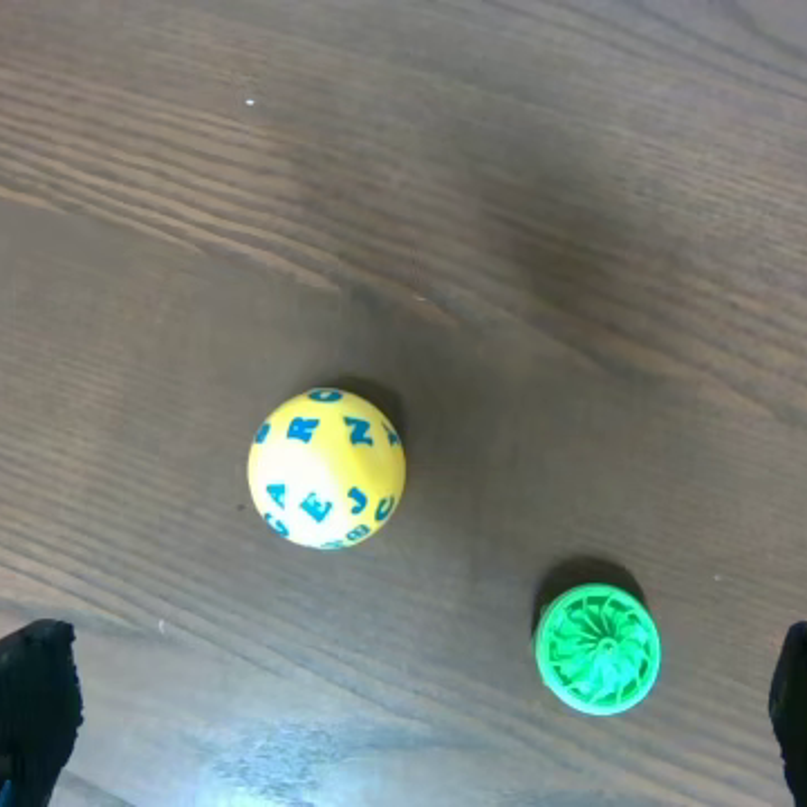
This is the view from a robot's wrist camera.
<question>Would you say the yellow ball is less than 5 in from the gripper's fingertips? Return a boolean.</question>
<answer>False</answer>
